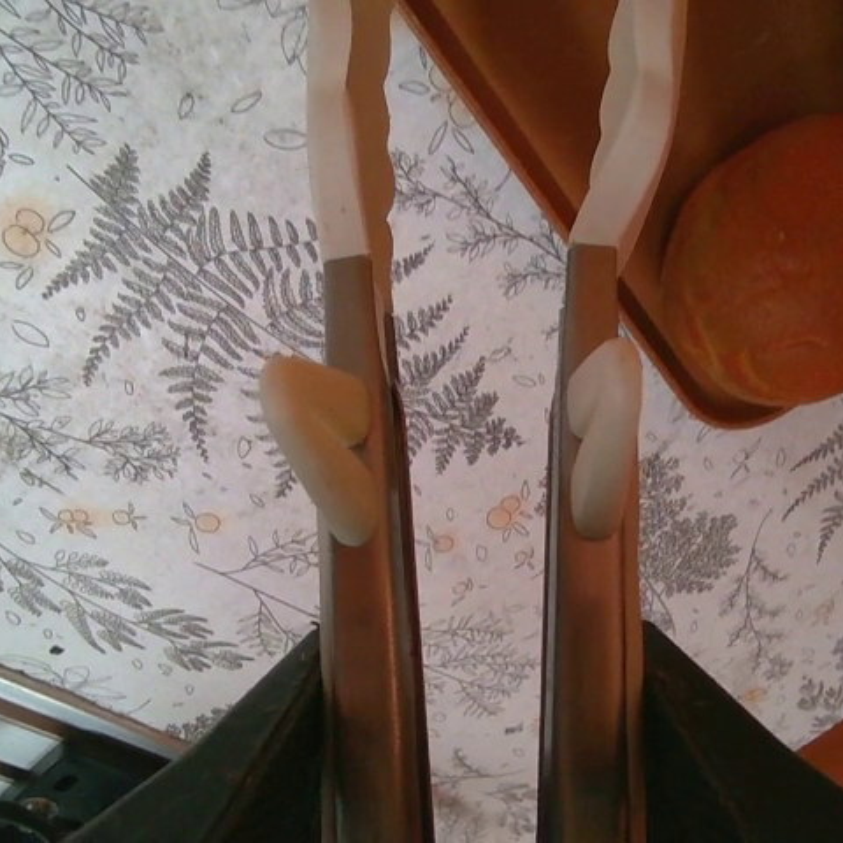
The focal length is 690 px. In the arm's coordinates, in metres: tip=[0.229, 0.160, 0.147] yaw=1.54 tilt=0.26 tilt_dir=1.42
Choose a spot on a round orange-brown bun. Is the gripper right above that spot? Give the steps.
Round orange-brown bun: pixel (815, 255)
Going straight down, the gripper lands at: (480, 656)
Offset right in the image ≈ 0.121 m
Offset up in the image ≈ 0.025 m
Image right, in the arm's axes = (cos(yaw), sin(yaw)) = (cos(1.54), sin(1.54)) = (0.031, 1.000)
Image up, in the arm's axes = (-sin(yaw), cos(yaw)) = (-1.000, 0.031)
Move = offset right × image right + offset up × image up = 0.121 × (0.031, 1.000) + 0.025 × (-1.000, 0.031) = (-0.021, 0.122) m
New position = tip + move = (0.229, 0.160) + (-0.021, 0.122) = (0.208, 0.282) m
Length of the move = √((-0.021)² + 0.122²) = 0.124 m
Lined up (within 0.02 m)? 0.124 ≥ 0.02, so no
